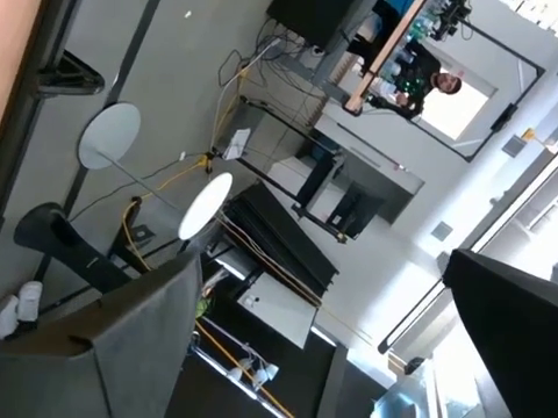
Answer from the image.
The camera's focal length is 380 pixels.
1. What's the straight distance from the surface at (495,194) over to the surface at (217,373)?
362.7 centimetres or so.
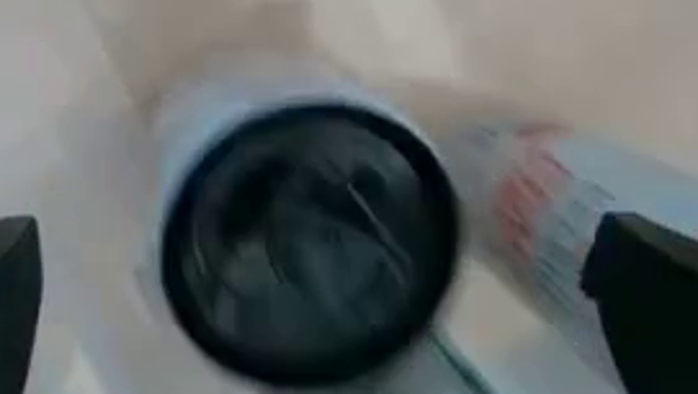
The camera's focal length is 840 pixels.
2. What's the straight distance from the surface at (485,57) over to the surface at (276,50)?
7.7 centimetres or so.
